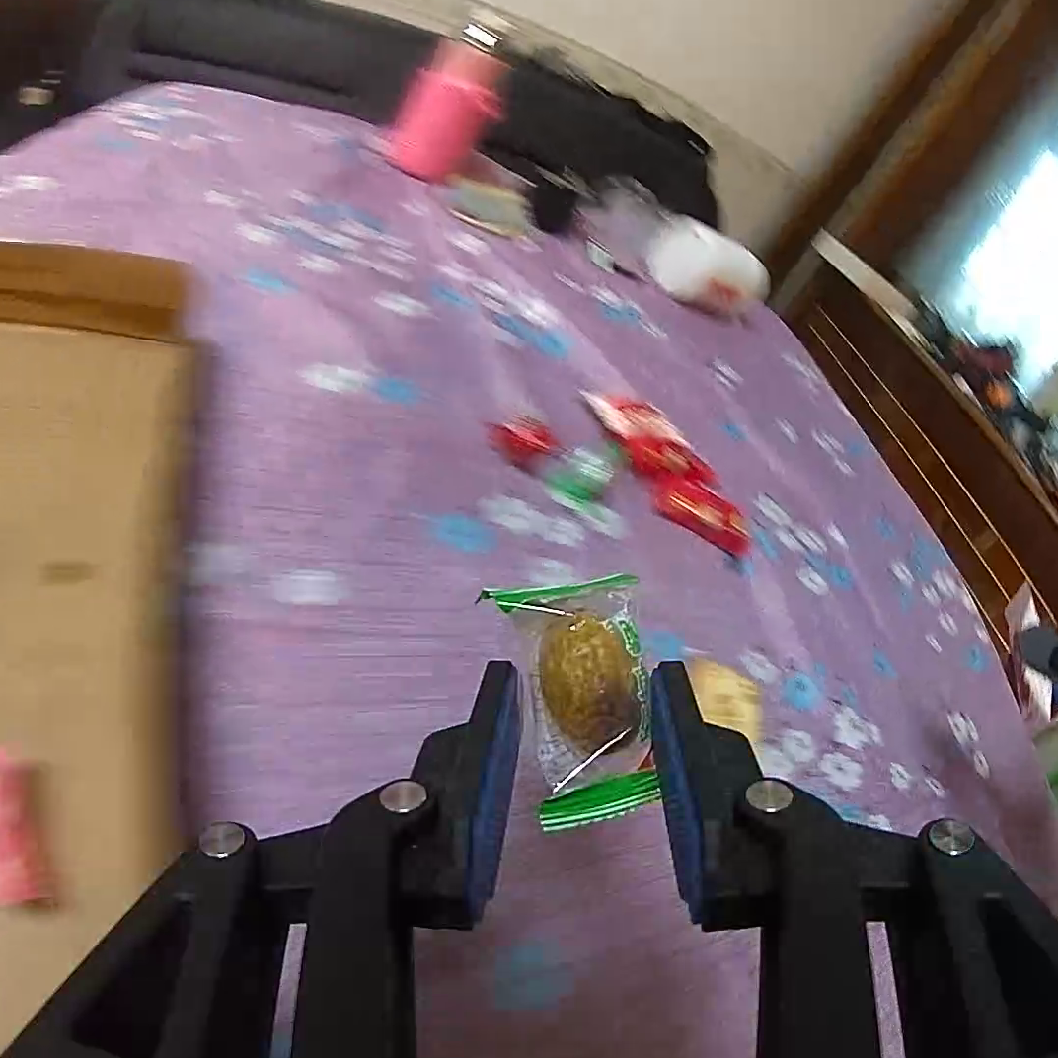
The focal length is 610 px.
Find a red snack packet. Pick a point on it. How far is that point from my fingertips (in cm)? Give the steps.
Where the fingertips would meet: pixel (585, 679), depth ≈ 13.1 cm
Red snack packet: pixel (691, 504), depth ≈ 33.6 cm
Forward = object depth - fingertip depth = 33.6 - 13.1 = 20.5 cm
Right of the fingertips ≈ 5.9 cm
Down from the fingertips ≈ -4.4 cm
Total distance = sqrt(forward^2 + right^2 + down^2) = sqrt(20.5^2 + 5.9^2 + (-4.4)^2) = 21.8 cm
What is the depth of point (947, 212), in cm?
133.2
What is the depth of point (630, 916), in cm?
17.0
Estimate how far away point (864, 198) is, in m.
1.380
